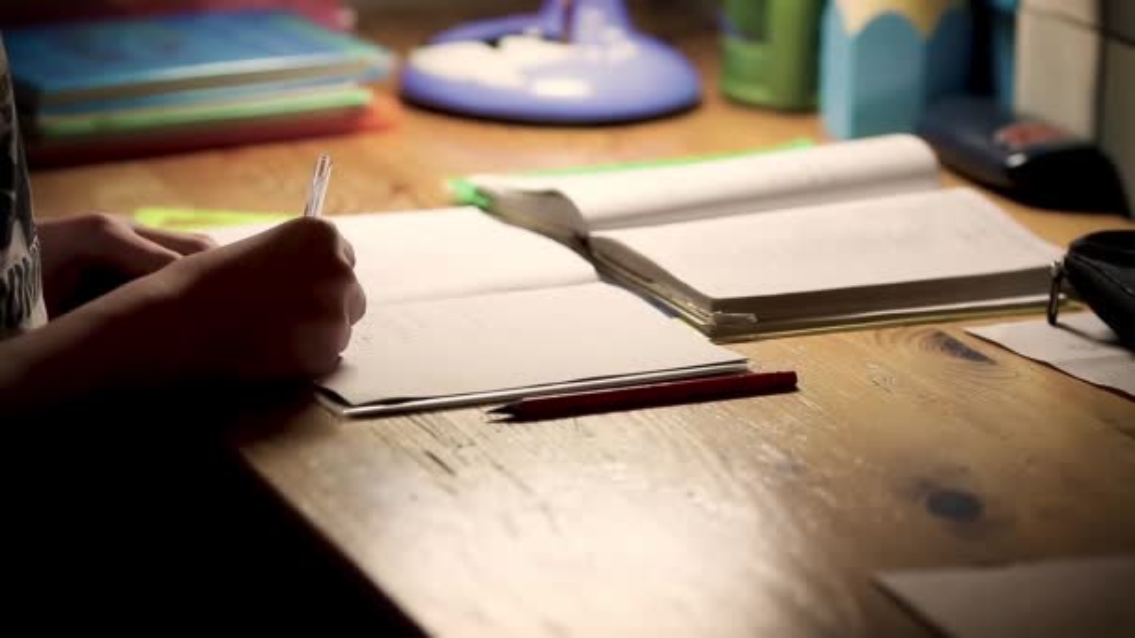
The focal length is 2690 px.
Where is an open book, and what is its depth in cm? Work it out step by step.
Pixel: (792, 235)
Endpoints: (490, 208), (1055, 252)
Apparent size = sqrt((1055 - 490)^2 + (252 - 208)^2) = 567 px
Physical size ≈ 27.0 cm
Depth = focal length * physical size / apparent size = 2690 * 27.0 / 567 = 128.1 cm
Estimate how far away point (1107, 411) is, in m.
1.118
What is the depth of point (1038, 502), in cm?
103.2
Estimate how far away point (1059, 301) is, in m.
1.226
